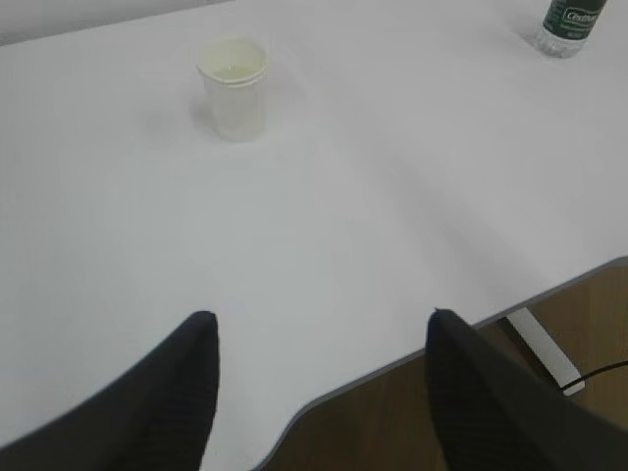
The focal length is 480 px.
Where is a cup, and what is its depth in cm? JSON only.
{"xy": [232, 63], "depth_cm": 49.9}
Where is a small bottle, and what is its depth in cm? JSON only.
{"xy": [570, 20], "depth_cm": 57.8}
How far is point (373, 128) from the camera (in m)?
0.527
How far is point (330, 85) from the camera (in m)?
0.573
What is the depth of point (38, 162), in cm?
48.2
